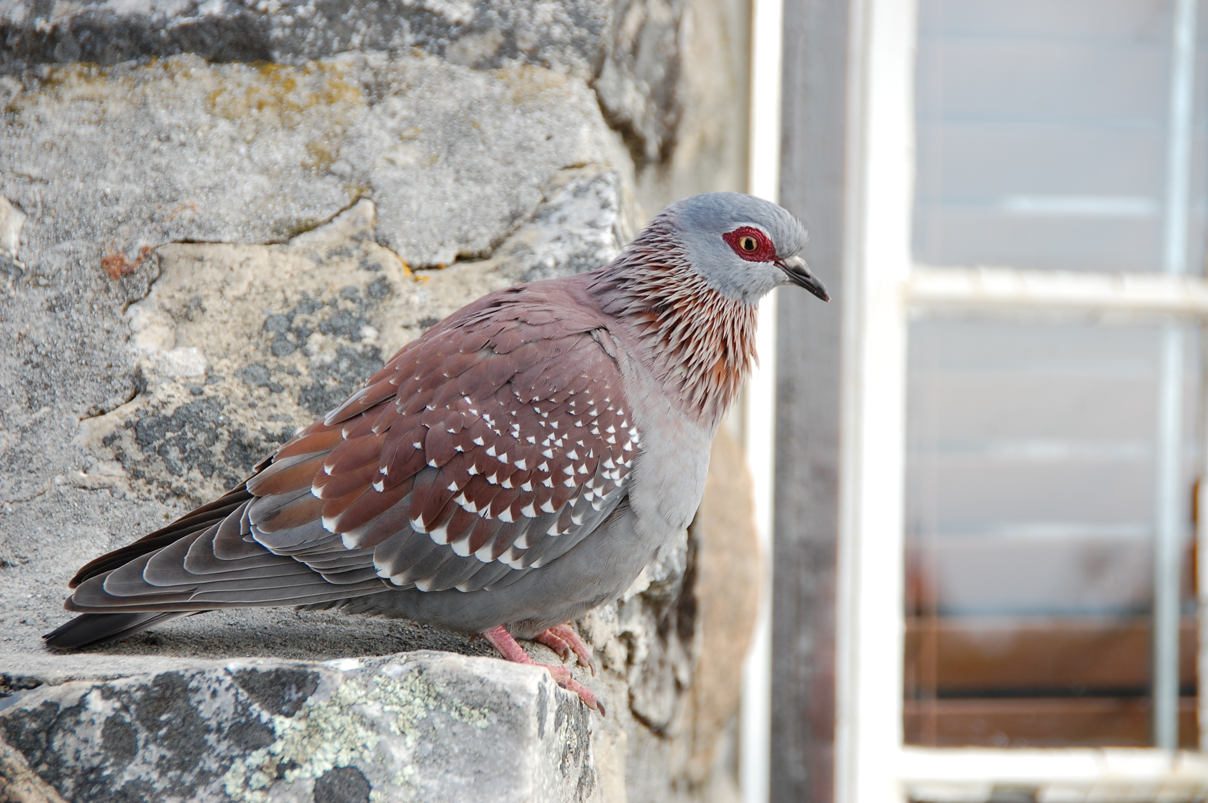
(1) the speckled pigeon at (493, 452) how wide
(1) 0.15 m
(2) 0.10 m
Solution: 1
